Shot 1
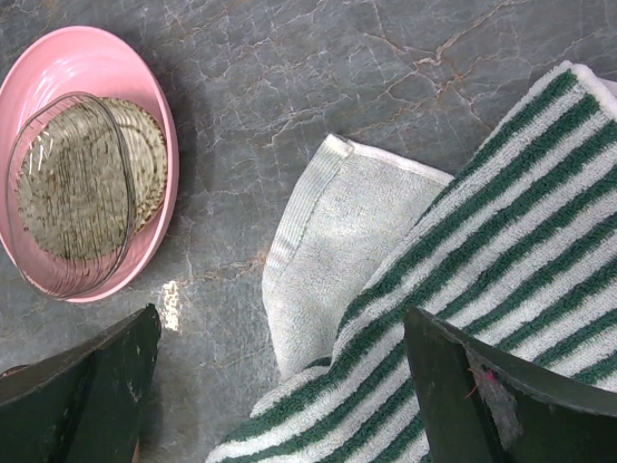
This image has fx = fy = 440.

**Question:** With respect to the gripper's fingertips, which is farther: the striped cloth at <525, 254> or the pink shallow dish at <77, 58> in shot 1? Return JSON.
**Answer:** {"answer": "pink shallow dish"}

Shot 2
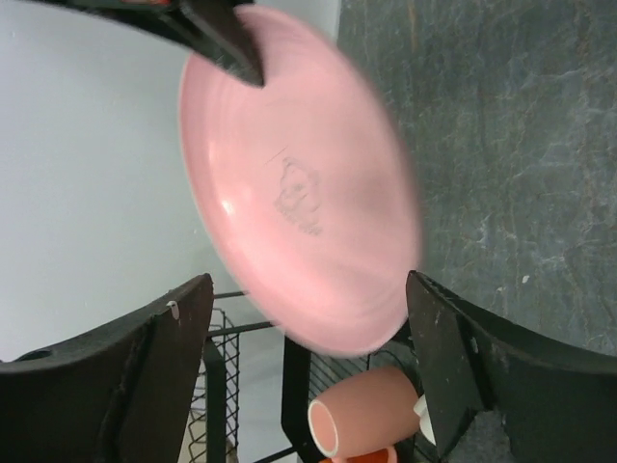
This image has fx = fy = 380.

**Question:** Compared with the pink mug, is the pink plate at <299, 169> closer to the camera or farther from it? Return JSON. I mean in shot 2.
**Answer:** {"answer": "closer"}

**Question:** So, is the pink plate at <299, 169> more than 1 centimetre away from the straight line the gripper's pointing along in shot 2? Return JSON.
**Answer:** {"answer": true}

